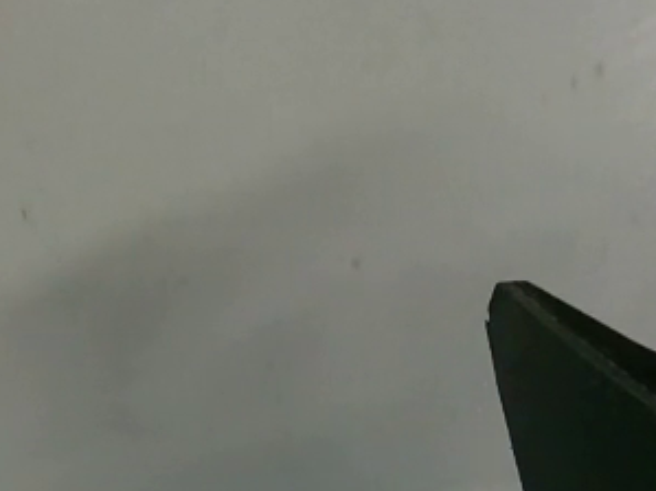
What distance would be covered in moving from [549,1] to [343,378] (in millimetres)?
135

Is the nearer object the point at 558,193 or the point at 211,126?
the point at 558,193

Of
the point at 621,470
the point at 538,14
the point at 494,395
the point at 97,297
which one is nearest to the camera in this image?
the point at 621,470

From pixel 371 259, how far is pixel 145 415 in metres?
0.101

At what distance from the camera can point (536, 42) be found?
0.847 feet

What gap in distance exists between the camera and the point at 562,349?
11.8 cm

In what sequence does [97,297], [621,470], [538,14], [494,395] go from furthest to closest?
[97,297] > [494,395] > [538,14] > [621,470]

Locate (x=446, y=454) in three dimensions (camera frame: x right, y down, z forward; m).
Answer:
(0.038, 0.067, 0.283)

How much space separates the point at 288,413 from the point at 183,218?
0.075 m

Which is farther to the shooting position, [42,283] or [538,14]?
[42,283]

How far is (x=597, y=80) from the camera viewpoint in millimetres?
256

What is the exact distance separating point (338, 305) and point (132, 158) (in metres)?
0.087

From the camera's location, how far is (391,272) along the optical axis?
10.97 inches

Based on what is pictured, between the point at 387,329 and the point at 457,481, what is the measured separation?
0.176 ft

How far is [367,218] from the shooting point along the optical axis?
27.8 centimetres

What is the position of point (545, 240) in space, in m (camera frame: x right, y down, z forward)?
(0.066, -0.002, 0.266)

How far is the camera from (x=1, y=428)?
322 millimetres

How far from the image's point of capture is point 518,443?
13.9 centimetres

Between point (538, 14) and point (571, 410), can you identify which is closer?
point (571, 410)

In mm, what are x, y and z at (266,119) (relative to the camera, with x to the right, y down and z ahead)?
(-21, -42, 281)

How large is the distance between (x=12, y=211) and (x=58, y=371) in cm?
6.1

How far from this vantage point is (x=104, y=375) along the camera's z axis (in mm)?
308

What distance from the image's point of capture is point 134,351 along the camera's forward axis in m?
0.304
